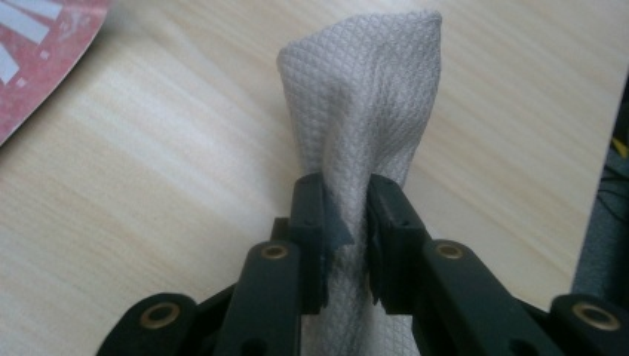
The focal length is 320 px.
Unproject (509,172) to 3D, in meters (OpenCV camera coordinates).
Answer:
(0.100, -0.003, 0.163)

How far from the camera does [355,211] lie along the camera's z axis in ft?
0.29

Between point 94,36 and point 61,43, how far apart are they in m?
0.01

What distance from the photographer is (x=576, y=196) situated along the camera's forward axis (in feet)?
0.55

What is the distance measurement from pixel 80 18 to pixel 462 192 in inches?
7.31

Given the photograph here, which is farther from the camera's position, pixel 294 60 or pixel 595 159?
pixel 595 159

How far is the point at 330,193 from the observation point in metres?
0.09

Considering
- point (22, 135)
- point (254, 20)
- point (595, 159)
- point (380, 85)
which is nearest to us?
point (380, 85)

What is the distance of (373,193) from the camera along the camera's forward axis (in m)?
0.09

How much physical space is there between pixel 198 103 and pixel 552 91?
0.19 meters

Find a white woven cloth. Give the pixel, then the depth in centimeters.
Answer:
[364,95], 8.9 centimeters

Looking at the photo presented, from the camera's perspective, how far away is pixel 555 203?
16.4 centimetres

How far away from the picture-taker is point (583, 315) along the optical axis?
0.180ft

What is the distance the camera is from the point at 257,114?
14.3 centimetres

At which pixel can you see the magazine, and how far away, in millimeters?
(34, 45), 130 millimeters

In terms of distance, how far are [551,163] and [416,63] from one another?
124 mm

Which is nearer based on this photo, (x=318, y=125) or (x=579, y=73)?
(x=318, y=125)

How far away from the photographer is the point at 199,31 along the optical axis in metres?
0.15

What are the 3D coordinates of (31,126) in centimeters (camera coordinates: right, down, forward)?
(-10.8, -2.0, 12.3)
